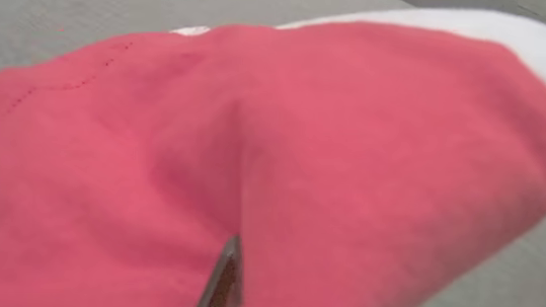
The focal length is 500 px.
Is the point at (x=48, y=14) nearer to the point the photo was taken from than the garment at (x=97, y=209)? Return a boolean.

False

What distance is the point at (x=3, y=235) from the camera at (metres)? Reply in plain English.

The estimated depth of the point at (x=3, y=235) from the camera is 0.116 metres.

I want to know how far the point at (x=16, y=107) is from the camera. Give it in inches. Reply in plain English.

The point at (x=16, y=107) sits 5.9 inches from the camera.

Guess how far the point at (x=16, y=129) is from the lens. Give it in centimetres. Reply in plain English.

Looking through the camera, the point at (x=16, y=129) is about 14.1 centimetres away.

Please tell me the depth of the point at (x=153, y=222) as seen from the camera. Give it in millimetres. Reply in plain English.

In camera coordinates, the point at (x=153, y=222) has a depth of 113 millimetres.

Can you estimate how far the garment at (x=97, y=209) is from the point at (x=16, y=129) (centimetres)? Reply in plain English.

The distance separating the point at (x=16, y=129) and the garment at (x=97, y=209) is roughly 4.6 centimetres.

